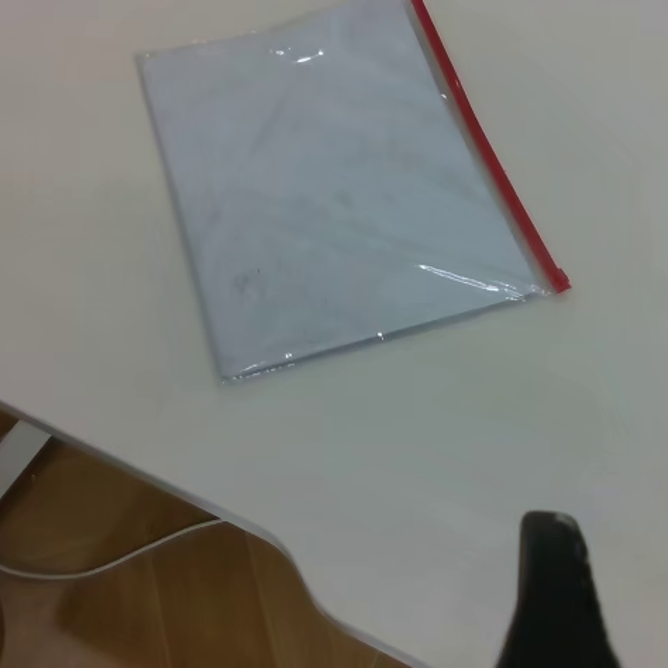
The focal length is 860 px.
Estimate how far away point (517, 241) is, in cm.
59.0
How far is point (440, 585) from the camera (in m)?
0.463
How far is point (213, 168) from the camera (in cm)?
62.0
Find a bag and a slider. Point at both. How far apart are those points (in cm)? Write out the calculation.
Bag: at (331, 189), depth ≈ 61.1 cm
Slider: at (563, 283), depth ≈ 57.0 cm
Difference across the image ≈ 17.2 cm
Depth difference = 61.1 - 57.0 = 4.1 cm
Straight-line distance = sqrt(difference across the image^2 + depth difference^2) = sqrt(17.2^2 + 4.1^2) = 17.7 cm
